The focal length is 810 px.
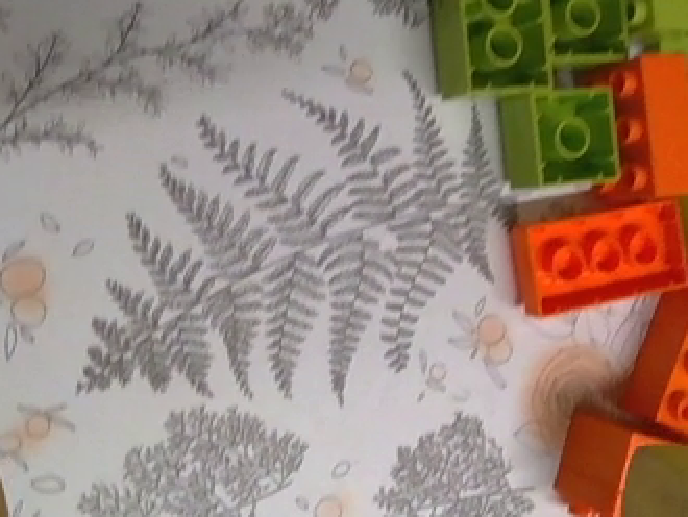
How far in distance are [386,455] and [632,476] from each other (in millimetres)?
185

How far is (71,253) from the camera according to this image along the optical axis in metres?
0.239

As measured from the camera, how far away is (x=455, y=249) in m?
0.282

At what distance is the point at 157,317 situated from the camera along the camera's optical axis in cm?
24.8

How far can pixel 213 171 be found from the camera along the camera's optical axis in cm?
25.3

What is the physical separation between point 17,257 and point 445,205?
0.457ft

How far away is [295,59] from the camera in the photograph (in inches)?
10.25

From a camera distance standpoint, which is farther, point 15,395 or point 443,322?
point 443,322

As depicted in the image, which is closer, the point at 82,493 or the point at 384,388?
the point at 82,493

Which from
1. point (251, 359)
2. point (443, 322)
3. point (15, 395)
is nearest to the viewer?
point (15, 395)

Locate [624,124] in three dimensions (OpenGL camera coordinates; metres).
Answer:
(0.094, 0.045, -0.274)

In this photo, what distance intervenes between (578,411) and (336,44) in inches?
6.10

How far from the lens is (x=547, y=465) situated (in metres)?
0.297

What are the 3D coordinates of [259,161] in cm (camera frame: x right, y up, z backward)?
(-2.7, 3.1, -25.7)

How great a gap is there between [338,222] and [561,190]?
0.086m

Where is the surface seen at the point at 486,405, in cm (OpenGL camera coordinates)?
(4.9, -5.0, -28.8)

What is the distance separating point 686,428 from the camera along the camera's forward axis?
0.959 ft

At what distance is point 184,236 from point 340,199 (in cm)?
5.3

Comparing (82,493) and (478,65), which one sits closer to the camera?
(82,493)

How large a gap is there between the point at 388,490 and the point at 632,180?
131 millimetres

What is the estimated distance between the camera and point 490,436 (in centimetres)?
28.9

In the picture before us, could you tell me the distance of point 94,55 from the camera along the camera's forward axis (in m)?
0.239

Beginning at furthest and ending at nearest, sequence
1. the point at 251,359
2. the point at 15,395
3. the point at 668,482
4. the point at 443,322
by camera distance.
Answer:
the point at 443,322, the point at 251,359, the point at 15,395, the point at 668,482
